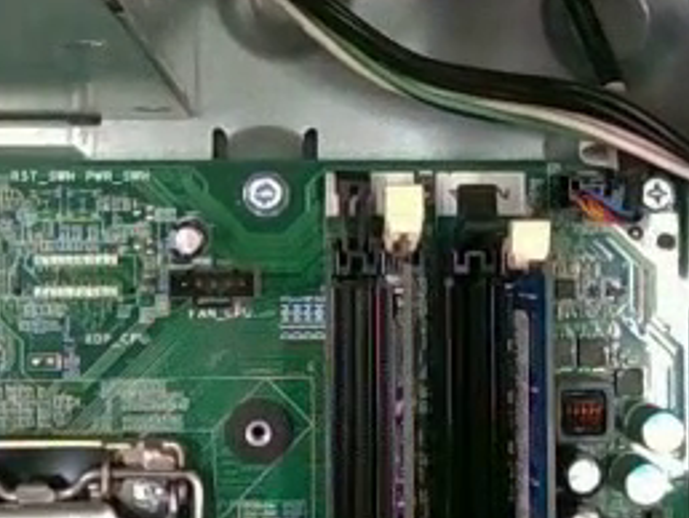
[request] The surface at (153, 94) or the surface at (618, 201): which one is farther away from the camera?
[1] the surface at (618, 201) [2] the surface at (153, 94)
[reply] 1
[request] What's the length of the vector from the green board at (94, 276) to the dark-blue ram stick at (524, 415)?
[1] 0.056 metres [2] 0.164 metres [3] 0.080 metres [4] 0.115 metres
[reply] 3
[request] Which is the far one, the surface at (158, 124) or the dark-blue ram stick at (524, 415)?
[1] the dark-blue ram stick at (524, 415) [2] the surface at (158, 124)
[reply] 2
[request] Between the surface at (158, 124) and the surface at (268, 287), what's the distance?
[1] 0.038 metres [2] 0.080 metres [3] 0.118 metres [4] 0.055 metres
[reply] 1
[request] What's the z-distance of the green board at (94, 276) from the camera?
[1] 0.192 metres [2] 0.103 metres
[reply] 1
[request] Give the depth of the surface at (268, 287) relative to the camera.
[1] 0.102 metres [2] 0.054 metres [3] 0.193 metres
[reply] 3
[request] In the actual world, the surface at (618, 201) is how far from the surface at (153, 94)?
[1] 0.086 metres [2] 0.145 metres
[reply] 1
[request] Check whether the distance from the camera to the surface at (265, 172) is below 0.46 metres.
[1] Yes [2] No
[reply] 1
